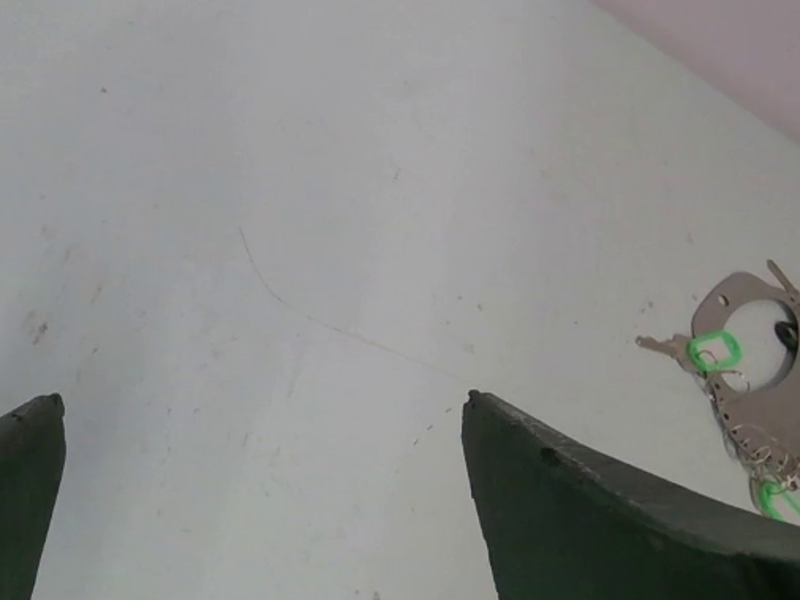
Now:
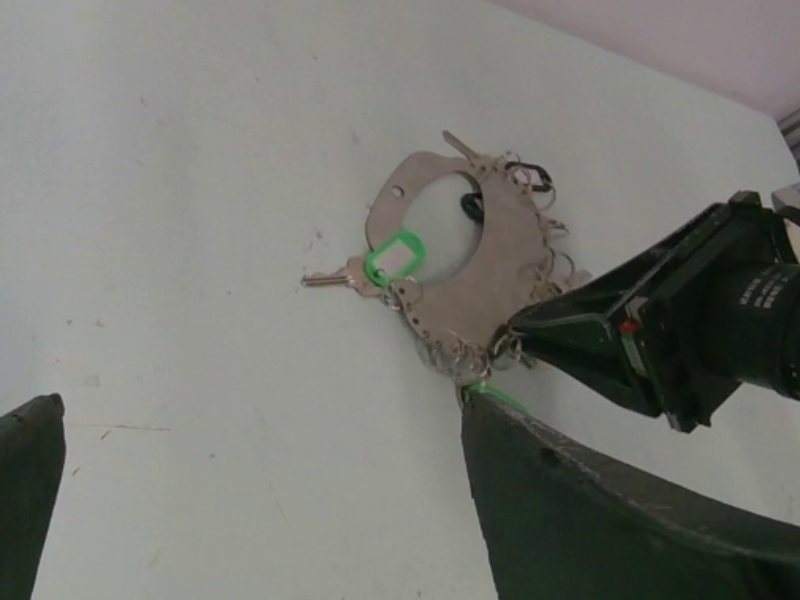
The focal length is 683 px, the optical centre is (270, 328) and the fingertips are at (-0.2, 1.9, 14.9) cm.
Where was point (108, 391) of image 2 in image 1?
[478, 360]
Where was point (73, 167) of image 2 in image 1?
[478, 184]
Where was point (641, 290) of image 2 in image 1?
out of view
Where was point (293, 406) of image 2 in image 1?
[613, 434]
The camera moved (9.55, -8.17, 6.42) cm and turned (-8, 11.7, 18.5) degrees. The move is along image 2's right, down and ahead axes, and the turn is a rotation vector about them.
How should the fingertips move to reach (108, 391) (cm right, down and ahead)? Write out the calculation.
Same point in image 1: (478, 360)
Lens distortion: small
Without the rotation = (478, 360) rotated by (8, -11.7, -18.5) degrees = (320, 223)
Disparity in x = 320 - 108 = 212 px
Pixels from centre = 320 - 270 = 50 px
Depth = (focal length * move right - pixels from centre * move ahead) / disparity = (683 * 9.55 - 50 * 6.42) / 212 = (6522.65 - 321) / 212 = 6201.65 / 212 = 29.3 cm
Right of the camera = (x - centre x) * depth / focal length = (108 - 270) * 29.3 / 683 = -6.9 cm
Down from the camera = (y - centre y) * depth / focal length = (391 - 328) * 29.3 / 683 = 2.7 cm
Offset = (right, down, depth) - fingertips = (-6.9, 2.7, 29.3) - (-0.2, 1.9, 14.9) = (-6.7, 0.8, 14.4) cm
Between the fingers? no
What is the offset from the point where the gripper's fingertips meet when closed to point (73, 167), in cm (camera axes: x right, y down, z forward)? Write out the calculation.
Same point in image 1: (478, 184)
Lens distortion: small
Without the rotation = (478, 184) rotated by (8, -11.7, -18.5) degrees = (269, 51)
Disparity in x = 269 - 73 = 196 px
Pixels from centre = 269 - 270 = -1 px
Depth = (focal length * move right - pixels from centre * move ahead) / disparity = (683 * 9.55 - (-1) * 6.42) / 196 = (6522.65 - (-6.42)) / 196 = 6529.07 / 196 = 33.3 cm
Right of the camera = (x - centre x) * depth / focal length = (73 - 270) * 33.3 / 683 = -9.6 cm
Down from the camera = (y - centre y) * depth / focal length = (167 - 328) * 33.3 / 683 = -7.8 cm
Offset = (right, down, depth) - fingertips = (-9.6, -7.8, 33.3) - (-0.2, 1.9, 14.9) = (-9.4, -9.7, 18.4) cm
Between the fingers? no
